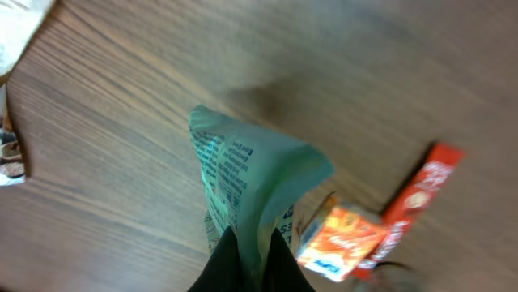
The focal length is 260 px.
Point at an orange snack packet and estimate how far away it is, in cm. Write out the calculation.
Pixel: (342, 235)
Opposite edges: (319, 272), (360, 209)
Apparent span = sqrt((360 - 319)^2 + (272 - 209)^2) = 75 px
Real span ≈ 7.9 cm
Depth = focal length * real span / apparent span = 260 * 7.9 / 75 = 27.4 cm
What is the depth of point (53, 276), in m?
0.318
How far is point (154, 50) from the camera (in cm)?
21.6
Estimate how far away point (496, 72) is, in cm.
20.9
